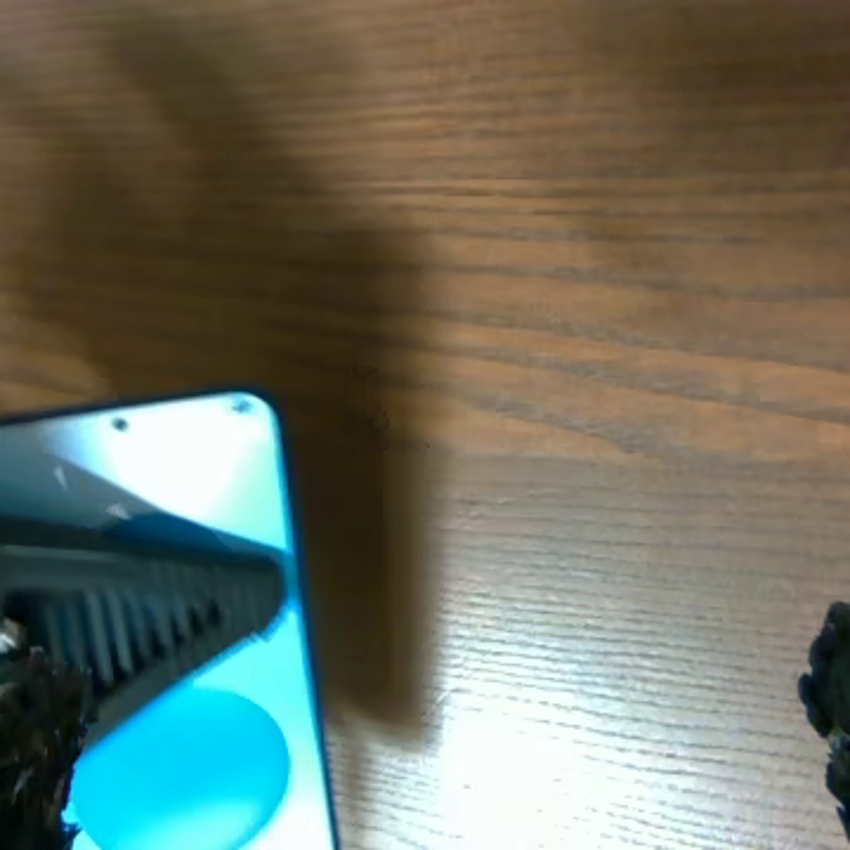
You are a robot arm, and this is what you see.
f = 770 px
Say whether the arm needs to shift left or right to align with the phone. Tell me briefly.
Answer: Going by the photo, left.
Give the depth of the phone relative to the camera. (in cm) Tell me briefly.
Answer: Close to 18.3 centimeters.
